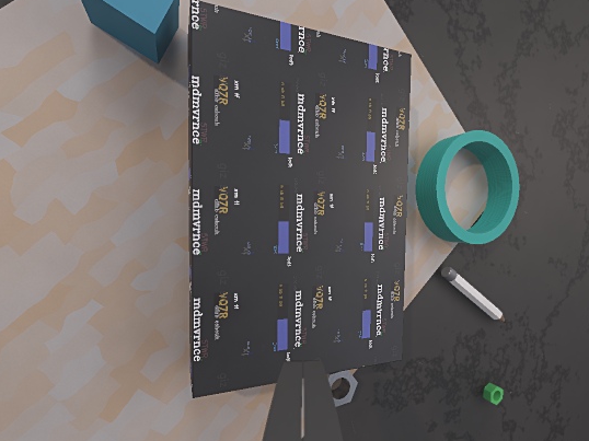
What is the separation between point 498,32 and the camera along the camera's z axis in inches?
11.88

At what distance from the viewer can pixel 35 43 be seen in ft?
0.614

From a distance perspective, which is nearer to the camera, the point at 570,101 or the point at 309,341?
the point at 309,341

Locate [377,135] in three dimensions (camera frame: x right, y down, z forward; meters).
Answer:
(0.054, -0.055, 0.212)

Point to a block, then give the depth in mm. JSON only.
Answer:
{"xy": [133, 9], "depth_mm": 170}

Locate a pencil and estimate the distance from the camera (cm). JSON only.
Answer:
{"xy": [471, 293], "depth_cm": 28.2}

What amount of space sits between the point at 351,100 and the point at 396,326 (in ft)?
0.500

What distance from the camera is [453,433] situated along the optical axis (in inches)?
11.47

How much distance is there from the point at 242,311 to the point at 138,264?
0.072m

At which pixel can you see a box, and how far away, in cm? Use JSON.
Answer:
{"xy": [292, 199], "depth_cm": 19.3}

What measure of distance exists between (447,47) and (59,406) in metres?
0.379

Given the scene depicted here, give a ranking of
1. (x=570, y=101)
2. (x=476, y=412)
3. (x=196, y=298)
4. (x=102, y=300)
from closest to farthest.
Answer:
(x=196, y=298)
(x=102, y=300)
(x=476, y=412)
(x=570, y=101)

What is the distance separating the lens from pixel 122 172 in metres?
0.200

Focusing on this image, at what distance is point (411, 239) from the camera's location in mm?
271

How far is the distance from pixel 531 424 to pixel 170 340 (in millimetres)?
381

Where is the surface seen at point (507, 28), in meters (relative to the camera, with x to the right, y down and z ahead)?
(0.199, -0.178, 0.306)

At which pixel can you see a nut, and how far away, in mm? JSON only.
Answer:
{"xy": [344, 386], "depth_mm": 244}

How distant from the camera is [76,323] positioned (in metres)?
0.192

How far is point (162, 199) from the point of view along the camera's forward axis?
0.208m

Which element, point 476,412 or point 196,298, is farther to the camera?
point 476,412

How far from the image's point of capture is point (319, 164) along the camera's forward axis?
7.83 inches
